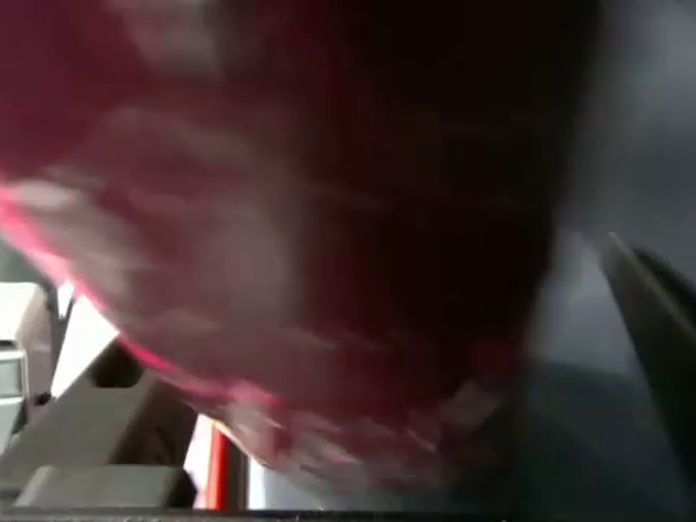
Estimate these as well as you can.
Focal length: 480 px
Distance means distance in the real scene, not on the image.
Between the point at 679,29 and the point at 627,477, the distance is 12 inches.
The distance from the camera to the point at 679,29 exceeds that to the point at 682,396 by 8 inches.
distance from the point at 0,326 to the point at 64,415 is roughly 13 inches
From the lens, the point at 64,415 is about 3 inches away.
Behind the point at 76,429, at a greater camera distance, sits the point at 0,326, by 10 inches.
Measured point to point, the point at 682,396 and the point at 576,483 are 3 inches apart.
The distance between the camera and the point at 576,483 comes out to 5 inches.
